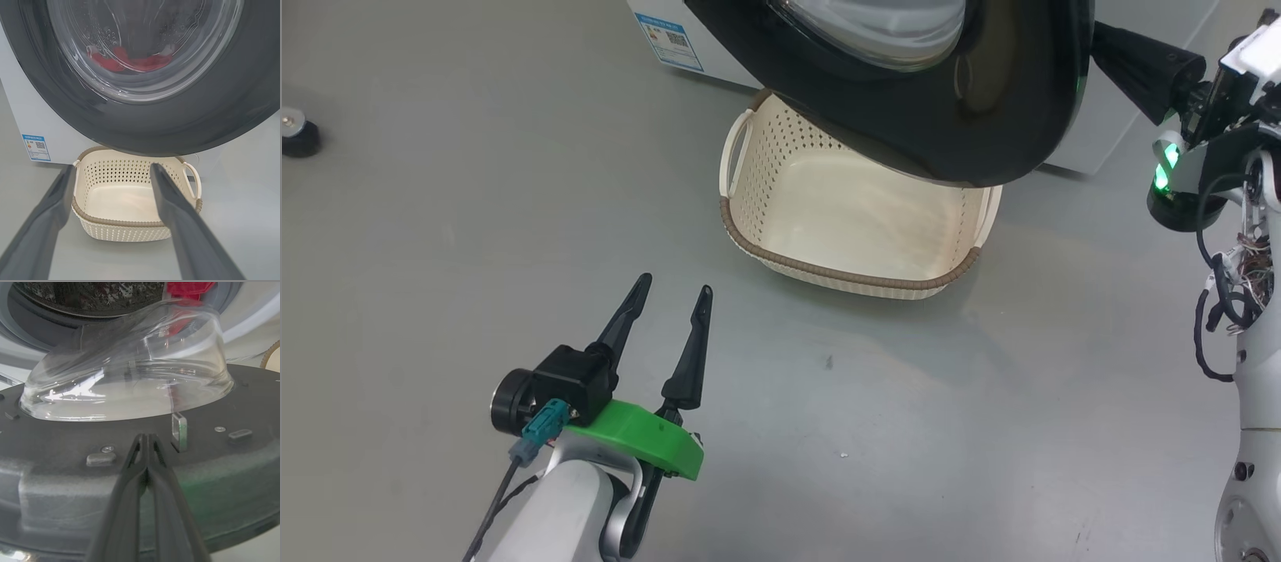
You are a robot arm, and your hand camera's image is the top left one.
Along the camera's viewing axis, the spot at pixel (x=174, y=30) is 0.387 meters out.
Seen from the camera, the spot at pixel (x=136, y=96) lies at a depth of 0.428 meters.
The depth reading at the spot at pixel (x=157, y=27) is 0.385 meters.
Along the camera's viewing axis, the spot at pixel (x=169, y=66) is 0.413 meters out.
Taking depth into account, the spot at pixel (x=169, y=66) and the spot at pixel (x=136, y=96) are 0.089 meters apart.
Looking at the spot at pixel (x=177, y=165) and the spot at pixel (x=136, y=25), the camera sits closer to the spot at pixel (x=136, y=25).
